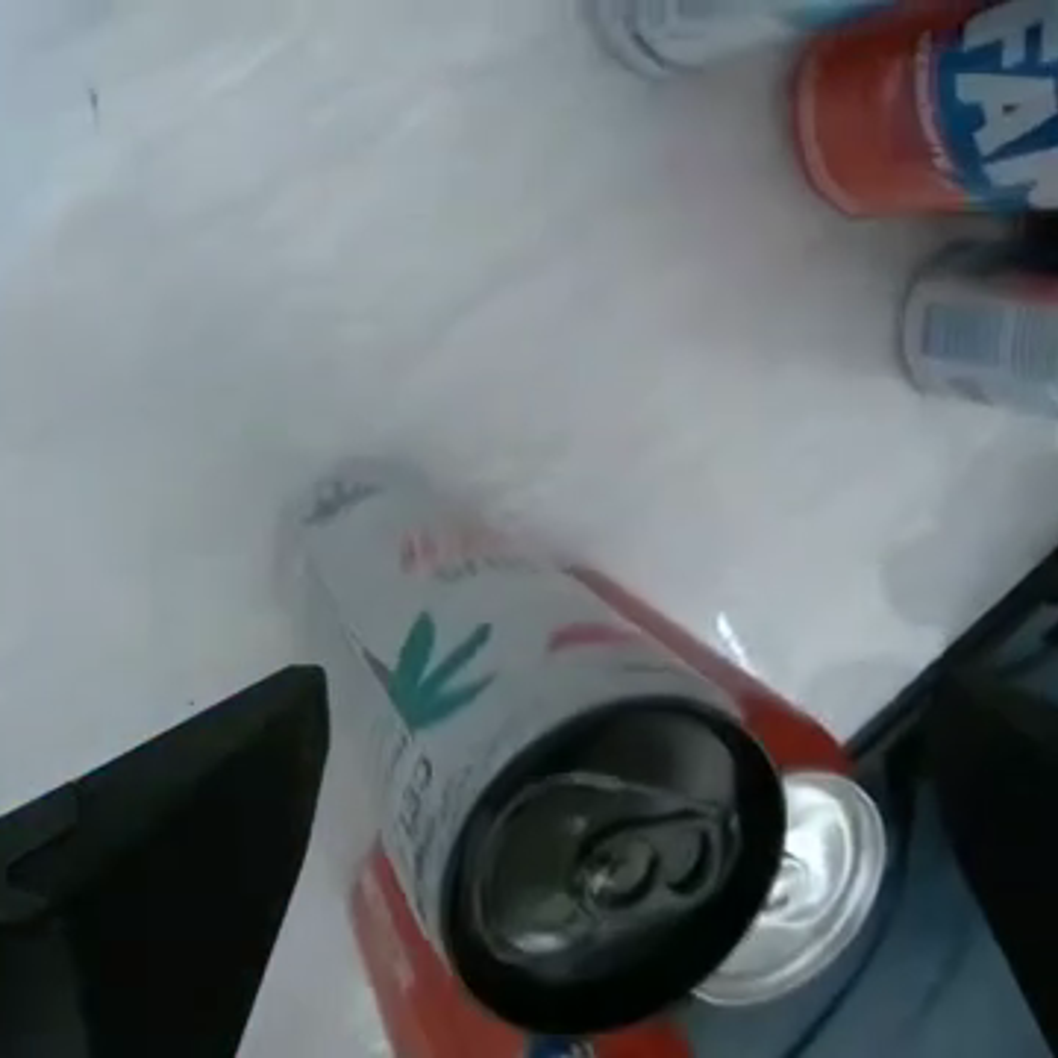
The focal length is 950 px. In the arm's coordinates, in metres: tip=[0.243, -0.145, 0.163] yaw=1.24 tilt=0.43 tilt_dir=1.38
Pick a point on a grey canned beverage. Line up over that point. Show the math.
Grey canned beverage: pixel (577, 794)
Where the gripper would land: (314, 446)
Gap right in the picture ≈ 0.003 m
Gap up in the picture ≈ -0.022 m
Picture right, in the arm's axes = (cos(yaw), sin(yaw)) = (cos(1.24), sin(1.24)) = (0.325, 0.946)
Picture up, in the arm's axes = (-sin(yaw), cos(yaw)) = (-0.946, 0.325)
Move = gap right · picture right + gap up · picture up = 0.003 · (0.325, 0.946) + (-0.022) · (-0.946, 0.325) = (0.022, -0.004) m
Goal = tip + move = (0.243, -0.145) + (0.022, -0.004) = (0.265, -0.149) m
Length of the move = √(0.022² + (-0.004)²) = 0.022 m
Lined up to begin with (within 0.02 m)? 0.022 ≥ 0.02, so no
